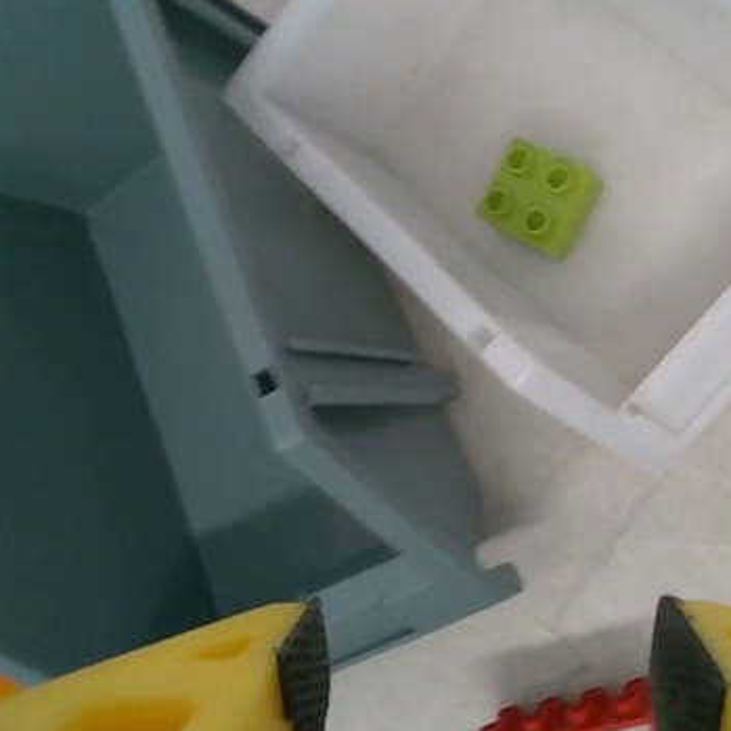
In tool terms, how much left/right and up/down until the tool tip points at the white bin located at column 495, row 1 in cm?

Right: 0.5 centimetres / up: 4.8 centimetres

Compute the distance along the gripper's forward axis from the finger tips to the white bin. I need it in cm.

Roughly 27.7 centimetres

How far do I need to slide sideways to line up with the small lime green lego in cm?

Right: 2.1 centimetres

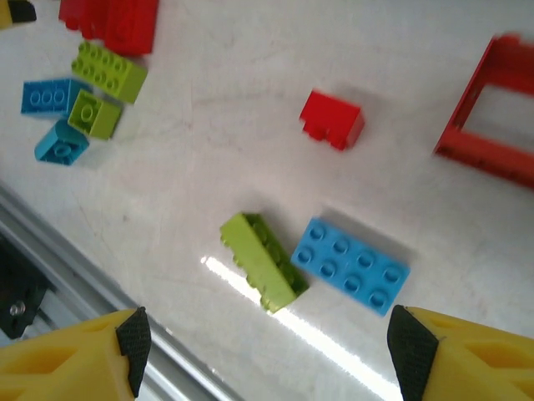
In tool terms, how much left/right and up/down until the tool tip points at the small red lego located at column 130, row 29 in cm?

Left: 11.0 centimetres / up: 8.1 centimetres

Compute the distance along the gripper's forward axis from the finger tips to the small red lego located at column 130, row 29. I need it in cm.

Roughly 23.0 centimetres

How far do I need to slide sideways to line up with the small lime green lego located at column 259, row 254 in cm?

Left: 0.4 centimetres

